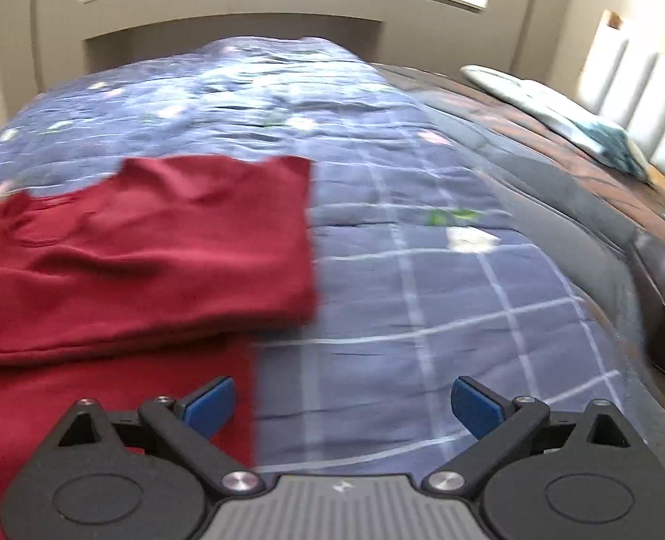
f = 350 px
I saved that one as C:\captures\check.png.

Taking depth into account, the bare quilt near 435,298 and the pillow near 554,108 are 95.7 cm apart.
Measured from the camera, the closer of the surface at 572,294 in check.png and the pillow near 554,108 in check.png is the surface at 572,294 in check.png.
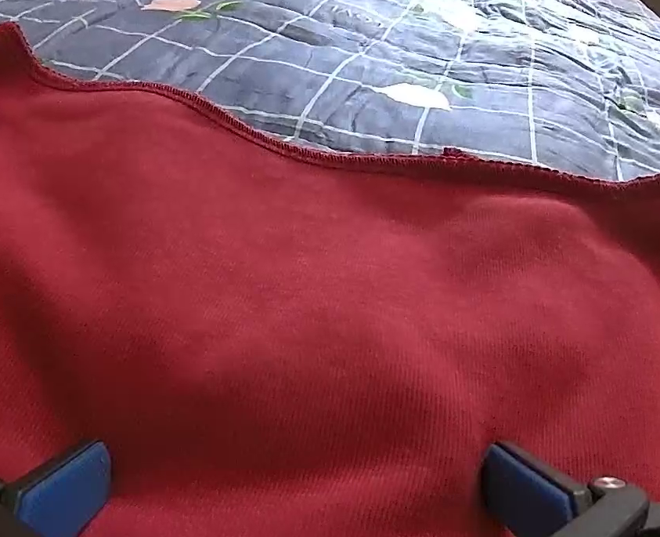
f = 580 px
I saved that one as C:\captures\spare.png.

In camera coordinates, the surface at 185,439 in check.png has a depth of 6.7 cm.
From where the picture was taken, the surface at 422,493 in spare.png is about 14.1 cm away.
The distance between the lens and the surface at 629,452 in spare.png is 15.4 cm.
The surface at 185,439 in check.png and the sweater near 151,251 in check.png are 16.9 cm apart.
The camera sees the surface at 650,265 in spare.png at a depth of 21.6 cm.
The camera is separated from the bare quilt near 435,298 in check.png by 22.6 cm.
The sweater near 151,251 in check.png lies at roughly 20.5 cm from the camera.
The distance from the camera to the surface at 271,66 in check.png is 70.3 cm.
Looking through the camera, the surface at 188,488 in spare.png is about 13.5 cm away.
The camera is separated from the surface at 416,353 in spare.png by 17.5 cm.
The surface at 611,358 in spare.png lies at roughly 18.3 cm from the camera.
